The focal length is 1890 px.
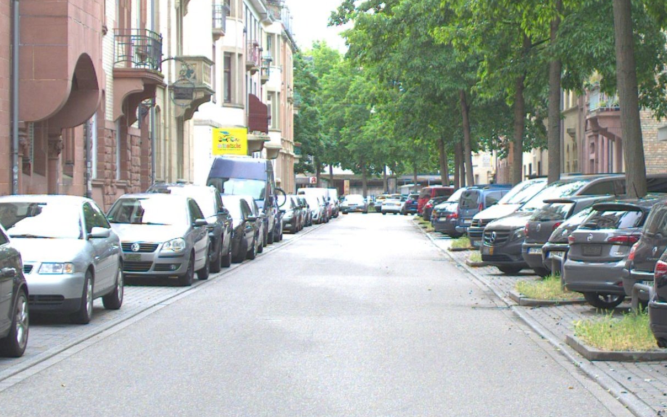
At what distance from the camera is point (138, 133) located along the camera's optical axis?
48.2m

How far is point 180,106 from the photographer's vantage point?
56202 mm

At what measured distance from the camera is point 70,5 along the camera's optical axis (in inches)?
1310

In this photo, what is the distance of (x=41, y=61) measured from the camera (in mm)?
33286

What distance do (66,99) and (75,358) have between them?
16.7 meters

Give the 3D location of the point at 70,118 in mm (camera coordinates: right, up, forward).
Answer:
(-5121, 1739, 36894)

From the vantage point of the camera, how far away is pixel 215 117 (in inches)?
2816

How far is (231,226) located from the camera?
35.6 meters

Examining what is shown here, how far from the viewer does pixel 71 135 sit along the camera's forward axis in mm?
36936

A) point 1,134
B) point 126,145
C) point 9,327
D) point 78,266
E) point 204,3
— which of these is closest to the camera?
point 9,327

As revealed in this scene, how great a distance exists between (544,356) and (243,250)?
2083 centimetres

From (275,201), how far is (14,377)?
38800 mm

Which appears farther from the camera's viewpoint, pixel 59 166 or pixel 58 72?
pixel 59 166

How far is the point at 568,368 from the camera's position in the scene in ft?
54.5

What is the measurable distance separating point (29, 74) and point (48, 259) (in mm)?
12948

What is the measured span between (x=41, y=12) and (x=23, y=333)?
1711 cm

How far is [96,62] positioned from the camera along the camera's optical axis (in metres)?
36.2

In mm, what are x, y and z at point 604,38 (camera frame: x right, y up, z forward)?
(5773, 3579, 40127)

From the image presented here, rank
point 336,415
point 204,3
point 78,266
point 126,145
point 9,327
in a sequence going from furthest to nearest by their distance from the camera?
1. point 204,3
2. point 126,145
3. point 78,266
4. point 9,327
5. point 336,415

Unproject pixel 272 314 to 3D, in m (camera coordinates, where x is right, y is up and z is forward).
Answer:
(-0.75, -1.29, 23.13)

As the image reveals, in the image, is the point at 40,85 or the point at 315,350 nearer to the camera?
the point at 315,350

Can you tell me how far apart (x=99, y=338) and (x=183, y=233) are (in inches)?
440

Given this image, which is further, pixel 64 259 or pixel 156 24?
pixel 156 24
